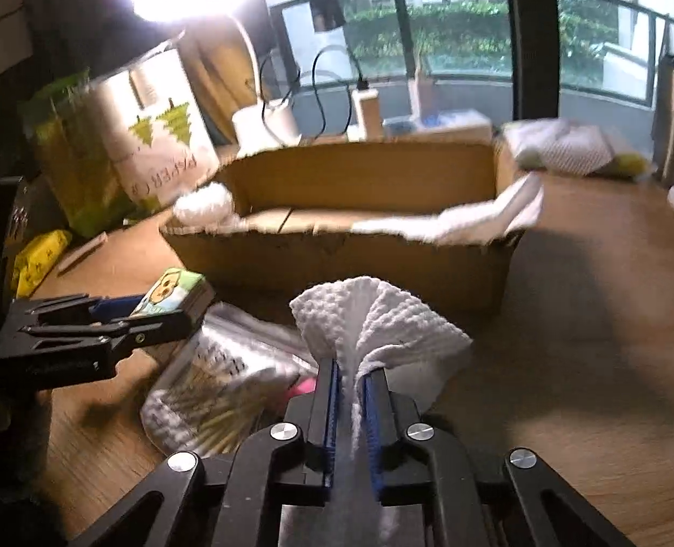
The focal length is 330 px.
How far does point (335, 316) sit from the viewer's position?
0.126 metres

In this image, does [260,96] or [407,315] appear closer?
[407,315]

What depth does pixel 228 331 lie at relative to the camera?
0.168m

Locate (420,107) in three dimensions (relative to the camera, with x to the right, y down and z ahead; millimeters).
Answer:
(111, -225, 400)

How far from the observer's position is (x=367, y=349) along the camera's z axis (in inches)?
4.68

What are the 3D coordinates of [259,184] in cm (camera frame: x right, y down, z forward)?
(-8.1, -9.3, 33.5)

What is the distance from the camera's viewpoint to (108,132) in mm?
337

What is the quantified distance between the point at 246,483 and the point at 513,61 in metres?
0.608

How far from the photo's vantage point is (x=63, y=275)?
0.375 m

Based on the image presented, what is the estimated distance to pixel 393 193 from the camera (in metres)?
0.288

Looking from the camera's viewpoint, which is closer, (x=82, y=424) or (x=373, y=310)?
(x=373, y=310)

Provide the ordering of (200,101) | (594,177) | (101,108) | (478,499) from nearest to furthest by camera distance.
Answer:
(478,499) → (594,177) → (101,108) → (200,101)

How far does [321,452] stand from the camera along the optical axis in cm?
7.4

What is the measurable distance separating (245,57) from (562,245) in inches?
19.32

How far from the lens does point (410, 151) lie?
261 millimetres

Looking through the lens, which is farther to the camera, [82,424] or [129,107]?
[129,107]

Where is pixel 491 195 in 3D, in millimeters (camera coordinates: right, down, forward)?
(130, -67, 254)

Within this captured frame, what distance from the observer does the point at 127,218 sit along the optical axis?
427 millimetres

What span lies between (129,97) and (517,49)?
561 millimetres

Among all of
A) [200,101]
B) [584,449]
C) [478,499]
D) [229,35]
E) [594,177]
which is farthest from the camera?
[200,101]

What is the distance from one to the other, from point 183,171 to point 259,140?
0.400 ft

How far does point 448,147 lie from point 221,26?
1.318ft

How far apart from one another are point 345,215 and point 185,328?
0.180 meters
